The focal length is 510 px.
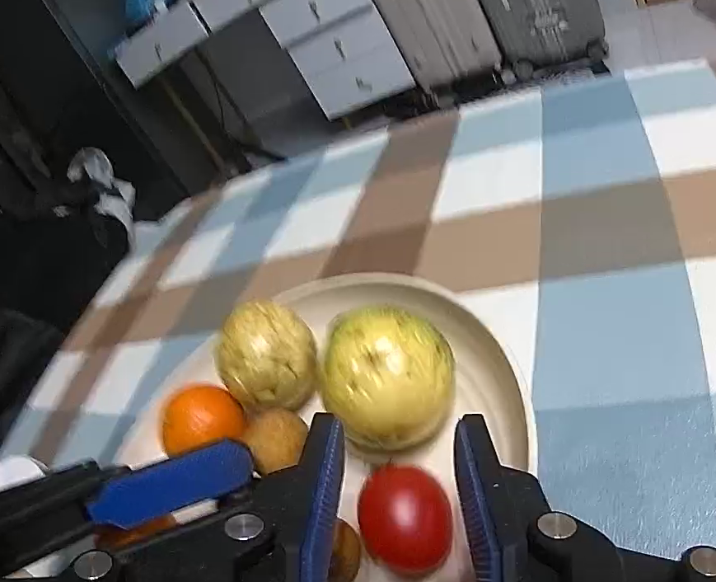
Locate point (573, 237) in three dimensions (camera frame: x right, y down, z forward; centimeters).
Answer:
(10.3, -2.6, 22.8)

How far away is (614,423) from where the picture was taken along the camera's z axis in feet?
0.50

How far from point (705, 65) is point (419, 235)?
254mm

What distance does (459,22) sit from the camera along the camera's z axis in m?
1.52

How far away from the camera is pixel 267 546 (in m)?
0.07

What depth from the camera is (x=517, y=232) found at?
250 mm

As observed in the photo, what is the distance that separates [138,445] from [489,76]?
5.674 feet

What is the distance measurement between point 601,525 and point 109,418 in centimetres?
31.7

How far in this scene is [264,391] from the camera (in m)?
0.21

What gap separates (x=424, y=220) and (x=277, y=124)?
2.45 meters

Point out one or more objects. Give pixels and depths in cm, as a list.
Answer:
- tomato [404, 519]: 13.4 cm

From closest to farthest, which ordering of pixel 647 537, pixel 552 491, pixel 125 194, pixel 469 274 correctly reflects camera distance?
pixel 647 537 < pixel 552 491 < pixel 469 274 < pixel 125 194

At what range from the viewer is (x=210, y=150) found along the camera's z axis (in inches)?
94.30

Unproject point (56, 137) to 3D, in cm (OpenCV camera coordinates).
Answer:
(-154.0, -78.3, 215.4)

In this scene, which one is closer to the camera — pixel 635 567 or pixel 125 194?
pixel 635 567

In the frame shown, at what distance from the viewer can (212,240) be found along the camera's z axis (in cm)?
44.7

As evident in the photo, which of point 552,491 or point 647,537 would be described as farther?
point 552,491

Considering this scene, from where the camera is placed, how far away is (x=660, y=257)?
191 mm
